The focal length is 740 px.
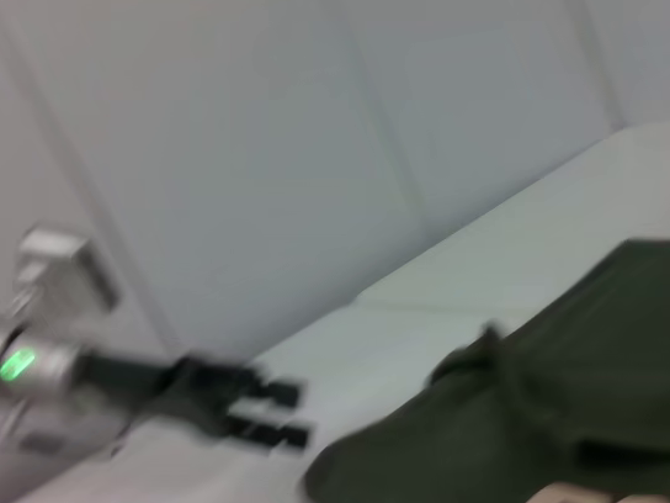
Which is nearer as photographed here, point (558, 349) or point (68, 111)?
point (558, 349)

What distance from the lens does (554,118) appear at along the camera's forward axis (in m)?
1.121

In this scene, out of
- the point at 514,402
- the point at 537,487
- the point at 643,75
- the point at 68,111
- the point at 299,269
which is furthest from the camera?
the point at 643,75

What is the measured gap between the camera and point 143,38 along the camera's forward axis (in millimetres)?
825

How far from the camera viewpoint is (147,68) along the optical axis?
827 mm

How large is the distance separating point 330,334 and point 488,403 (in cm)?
32.6

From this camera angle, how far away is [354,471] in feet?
1.642

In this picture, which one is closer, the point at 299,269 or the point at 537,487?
the point at 537,487

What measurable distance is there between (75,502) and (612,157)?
0.811 m

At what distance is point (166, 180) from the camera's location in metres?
0.843

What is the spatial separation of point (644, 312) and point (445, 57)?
0.555 meters

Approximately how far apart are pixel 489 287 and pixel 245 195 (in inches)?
12.23

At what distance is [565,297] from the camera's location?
65.3cm

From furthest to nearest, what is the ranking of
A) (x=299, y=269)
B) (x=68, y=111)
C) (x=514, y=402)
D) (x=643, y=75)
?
1. (x=643, y=75)
2. (x=299, y=269)
3. (x=68, y=111)
4. (x=514, y=402)

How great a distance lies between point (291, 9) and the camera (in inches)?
35.64

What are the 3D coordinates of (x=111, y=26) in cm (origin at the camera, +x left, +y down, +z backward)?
(23.9, -24.1, -80.8)

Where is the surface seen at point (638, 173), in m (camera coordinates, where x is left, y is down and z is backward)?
(-0.380, -0.098, -0.929)

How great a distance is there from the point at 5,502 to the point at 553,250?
621mm

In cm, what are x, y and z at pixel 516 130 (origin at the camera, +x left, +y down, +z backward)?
(-26.6, -17.8, -108.7)

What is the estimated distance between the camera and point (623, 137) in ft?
3.746

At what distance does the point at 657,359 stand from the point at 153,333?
0.543m

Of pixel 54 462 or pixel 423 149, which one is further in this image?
pixel 423 149

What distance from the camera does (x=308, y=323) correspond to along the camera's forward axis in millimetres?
931
